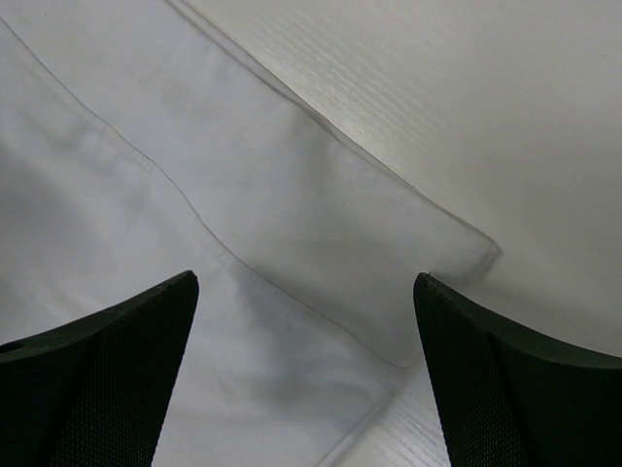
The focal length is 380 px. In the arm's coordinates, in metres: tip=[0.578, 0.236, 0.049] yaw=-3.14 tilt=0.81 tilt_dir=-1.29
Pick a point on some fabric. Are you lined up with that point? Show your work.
Fabric: at (154, 162)
Going straight down, the gripper lands at: (323, 267)
Gap right in the picture ≈ -0.090 m
Gap up in the picture ≈ 0.048 m
Picture right, in the arm's axes = (cos(yaw), sin(yaw)) = (cos(-3.14), sin(-3.14)) = (-1.000, -0.002)
Picture up, in the arm's axes = (-sin(yaw), cos(yaw)) = (0.002, -1.000)
Move = gap right × picture right + gap up × picture up = -0.090 × (-1.000, -0.002) + 0.048 × (0.002, -1.000) = (0.090, -0.048) m
New position = tip + move = (0.578, 0.236) + (0.090, -0.048) = (0.668, 0.188) m
Distance to move = √(0.090² + (-0.048)²) = 0.102 m
Lined up (within 0.02 m)? 0.102 ≥ 0.02, so no
